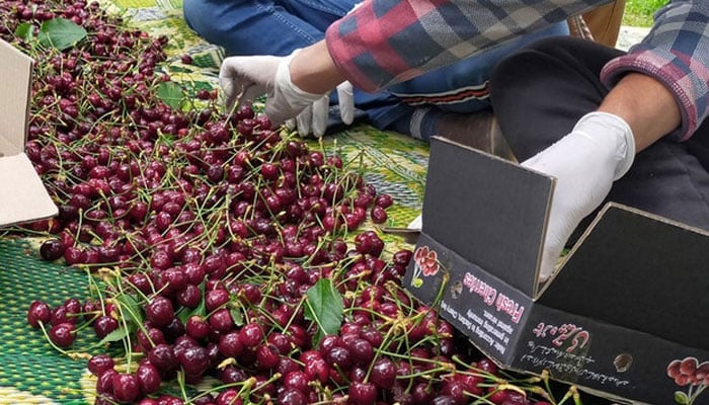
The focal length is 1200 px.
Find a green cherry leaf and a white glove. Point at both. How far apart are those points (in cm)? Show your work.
Green cherry leaf: at (324, 308), depth ~ 108.0 cm
White glove: at (580, 176), depth ~ 125.6 cm
Difference in the image plane ~ 29.2 cm
Depth difference = 125.6 - 108.0 = 17.6 cm
Distance = sqrt(difference in the image plane**2 + depth difference**2) = sqrt(29.2**2 + 17.6**2) = 34.1 cm
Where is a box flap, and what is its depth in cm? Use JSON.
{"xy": [487, 212], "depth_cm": 105.6}
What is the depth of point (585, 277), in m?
0.98
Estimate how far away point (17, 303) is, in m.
1.15
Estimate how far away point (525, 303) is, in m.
1.01
